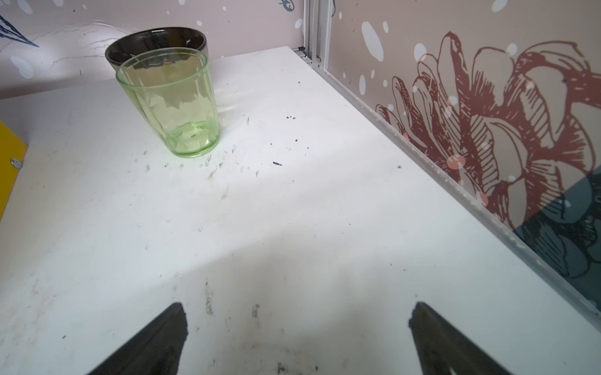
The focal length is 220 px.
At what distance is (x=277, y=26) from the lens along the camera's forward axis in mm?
452

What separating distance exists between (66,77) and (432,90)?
1.785 feet

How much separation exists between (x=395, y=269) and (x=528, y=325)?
8.4cm

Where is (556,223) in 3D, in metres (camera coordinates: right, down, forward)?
(0.234, 0.030, 0.207)

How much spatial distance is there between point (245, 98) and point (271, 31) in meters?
0.229

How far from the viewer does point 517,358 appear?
0.135 m

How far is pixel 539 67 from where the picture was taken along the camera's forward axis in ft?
0.606

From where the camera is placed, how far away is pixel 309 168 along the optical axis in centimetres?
23.1

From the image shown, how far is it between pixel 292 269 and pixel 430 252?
0.108m

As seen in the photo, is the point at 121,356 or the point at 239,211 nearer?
the point at 121,356

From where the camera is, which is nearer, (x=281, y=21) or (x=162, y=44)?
(x=162, y=44)

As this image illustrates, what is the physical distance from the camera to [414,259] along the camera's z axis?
0.172 meters

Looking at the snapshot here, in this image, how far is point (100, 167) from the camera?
8.83 inches

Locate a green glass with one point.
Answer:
(170, 100)

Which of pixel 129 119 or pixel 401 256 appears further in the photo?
pixel 129 119

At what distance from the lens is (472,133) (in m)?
0.251

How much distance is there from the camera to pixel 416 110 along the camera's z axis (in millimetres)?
308

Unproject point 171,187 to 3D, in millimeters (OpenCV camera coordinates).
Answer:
(-123, 0, 211)
